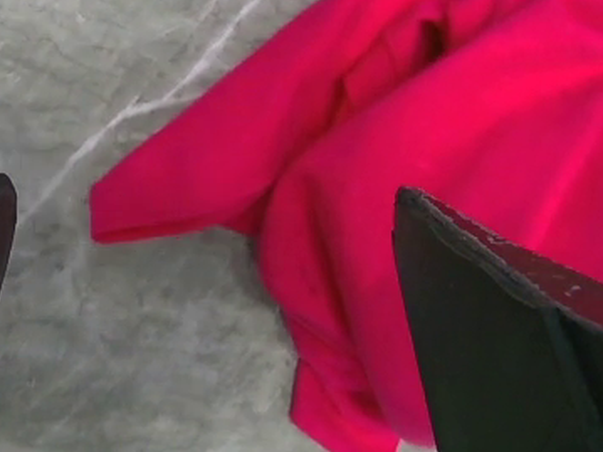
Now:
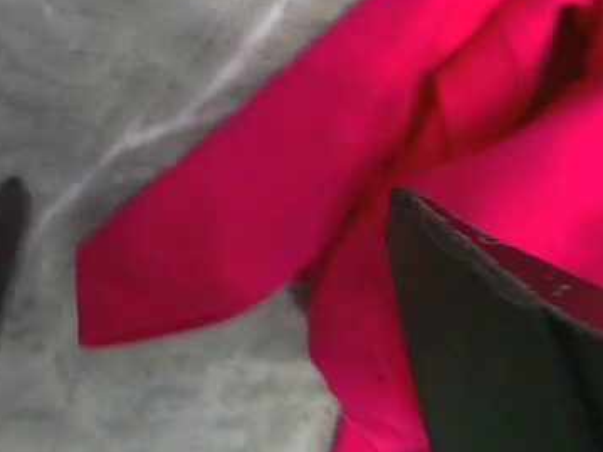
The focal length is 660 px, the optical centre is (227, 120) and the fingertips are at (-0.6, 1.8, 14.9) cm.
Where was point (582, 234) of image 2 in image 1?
[437, 160]
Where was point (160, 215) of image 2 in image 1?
[150, 162]
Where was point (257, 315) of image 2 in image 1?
[223, 263]
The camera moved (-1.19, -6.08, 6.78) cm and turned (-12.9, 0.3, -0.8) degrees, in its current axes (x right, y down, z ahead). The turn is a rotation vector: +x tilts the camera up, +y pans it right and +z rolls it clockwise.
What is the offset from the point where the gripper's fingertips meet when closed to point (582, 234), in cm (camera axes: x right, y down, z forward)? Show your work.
Same point in image 1: (437, 160)
Lens distortion: small
Without the rotation = (437, 160) rotated by (12.9, -0.3, 0.8) degrees = (436, 13)
Disparity in y = 13 - 234 = -221 px
Pixels from centre = 13 - 120 = -107 px
Depth = (focal length * move down - pixels from centre * move ahead) / disparity = (660 * (-6.08) - (-107) * 6.78) / (-221) = (-4012.8 - (-725.46)) / (-221) = -3287.34 / (-221) = 14.9 cm
Right of the camera = (x - centre x) * depth / focal length = (582 - 227) * 14.9 / 660 = 8.0 cm
Down from the camera = (y - centre y) * depth / focal length = (234 - 120) * 14.9 / 660 = 2.6 cm
From the fingertips = (right, down, depth) - fingertips = (8.0, 2.6, 14.9) - (-0.6, 1.8, 14.9) = (8.6, 0.8, 0.0) cm
If I closed now, would that point be between the fingertips? no
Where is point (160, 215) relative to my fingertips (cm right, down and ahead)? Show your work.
Same point in image 1: (150, 162)
Lens distortion: small
Without the rotation = (150, 162) rotated by (12.9, -0.3, 0.8) degrees = (146, 11)
Disparity in y = 11 - 215 = -204 px
Pixels from centre = 11 - 120 = -109 px
Depth = (focal length * move down - pixels from centre * move ahead) / disparity = (660 * (-6.08) - (-109) * 6.78) / (-204) = (-4012.8 - (-739.02)) / (-204) = -3273.78 / (-204) = 16.0 cm
Right of the camera = (x - centre x) * depth / focal length = (160 - 227) * 16.0 / 660 = -1.6 cm
Down from the camera = (y - centre y) * depth / focal length = (215 - 120) * 16.0 / 660 = 2.3 cm
From the fingertips = (right, down, depth) - fingertips = (-1.6, 2.3, 16.0) - (-0.6, 1.8, 14.9) = (-1.0, 0.5, 1.1) cm
If I closed now, would that point be between the fingertips? maybe
